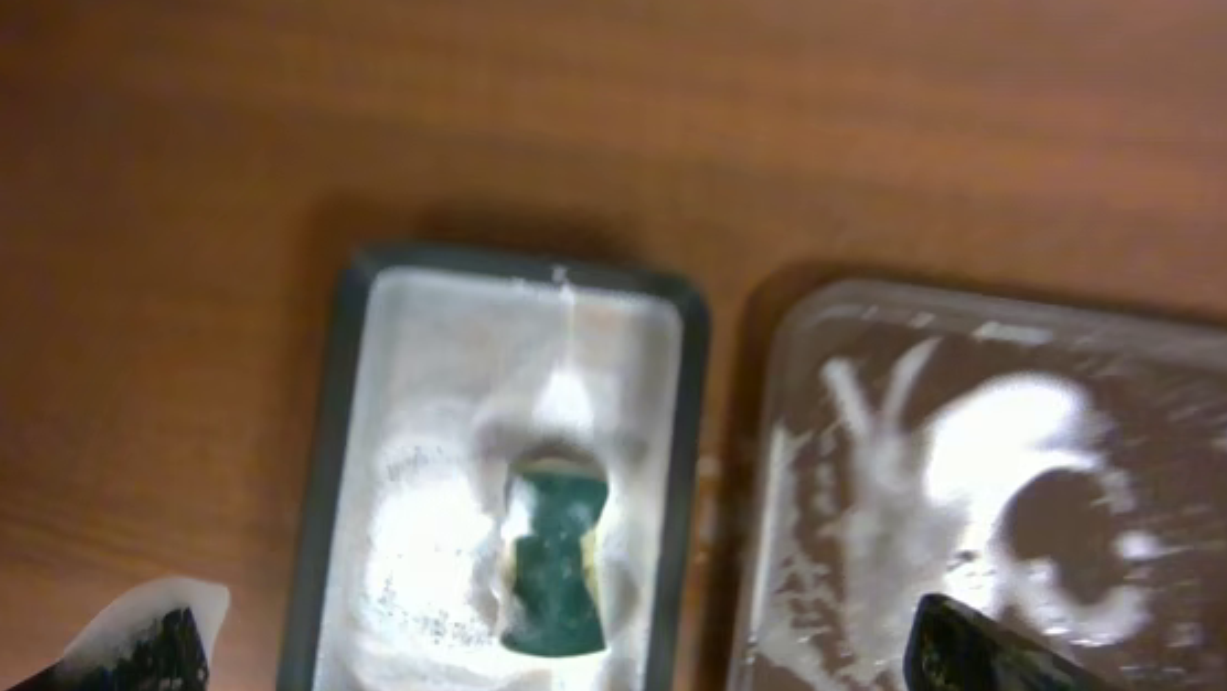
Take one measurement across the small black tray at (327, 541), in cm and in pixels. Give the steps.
Actual size ~ 19.7 cm
Edge pixels: (304, 504), (687, 551)
Size in pixels = sqrt((687 - 304)**2 + (551 - 504)**2) = 386 px
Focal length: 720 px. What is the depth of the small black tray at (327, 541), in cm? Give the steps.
Distance from the camera = focal length * actual size / size in pixels = 720 * 19.7 / 386 = 36.7 cm
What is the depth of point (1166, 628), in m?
0.375
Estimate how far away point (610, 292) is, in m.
0.386
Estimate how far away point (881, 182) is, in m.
0.400
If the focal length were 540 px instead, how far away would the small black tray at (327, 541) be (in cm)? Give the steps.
Distance from the camera = focal length * actual size / size in pixels = 540 * 19.7 / 386 = 27.6 cm
